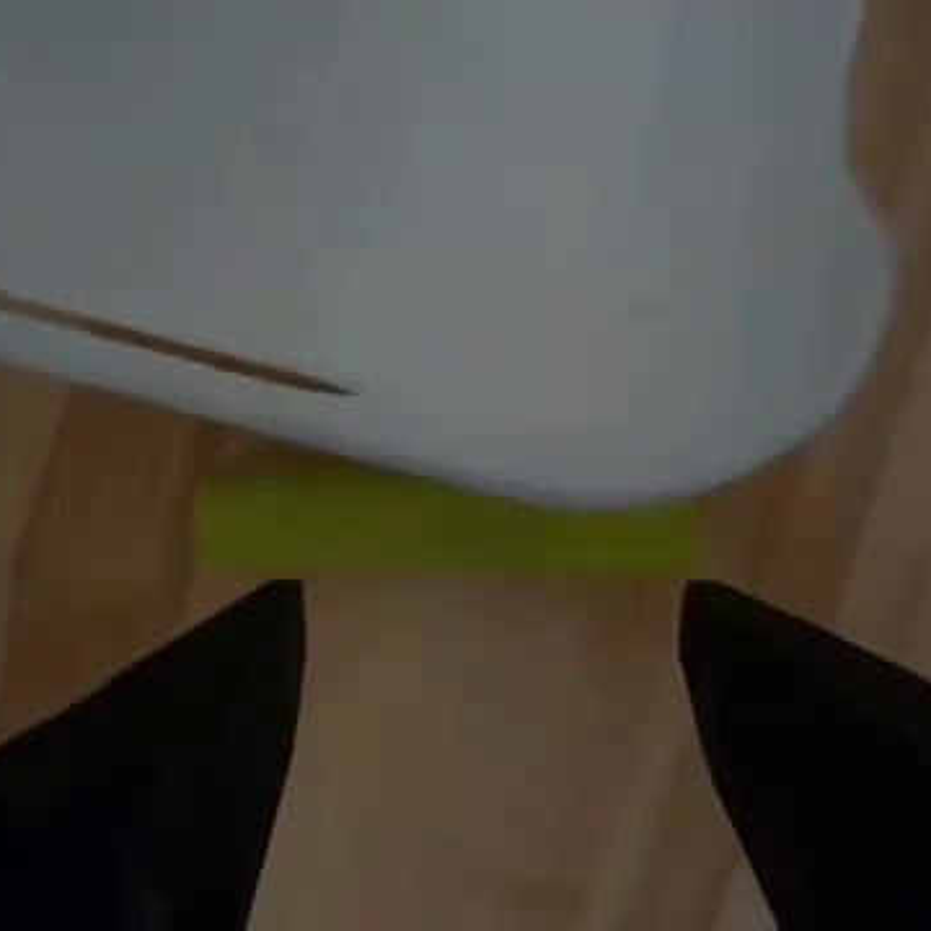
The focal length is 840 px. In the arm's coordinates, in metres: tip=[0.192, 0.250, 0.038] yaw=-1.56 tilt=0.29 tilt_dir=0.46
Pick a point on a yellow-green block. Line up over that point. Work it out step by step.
Yellow-green block: pixel (448, 528)
Going straight down, the gripper lands at: (513, 573)
Error right in the picture ≈ -0.011 m
Error up in the picture ≈ 0.007 m
Picture right, in the arm's axes = (cos(yaw), sin(yaw)) = (cos(-1.56), sin(-1.56)) = (0.011, -1.000)
Picture up, in the arm's axes = (-sin(yaw), cos(yaw)) = (1.000, 0.011)
Move = error right * picture right + error up * picture up = -0.011 * (0.011, -1.000) + 0.007 * (1.000, 0.011) = (0.007, 0.011) m
New position = tip + move = (0.192, 0.250) + (0.007, 0.011) = (0.199, 0.261) m
Length of the move = sqrt(0.007^2 + 0.011^2) = 0.013 m
Lined up before the move (within 0.02 m)? 0.013 < 0.02, so yes
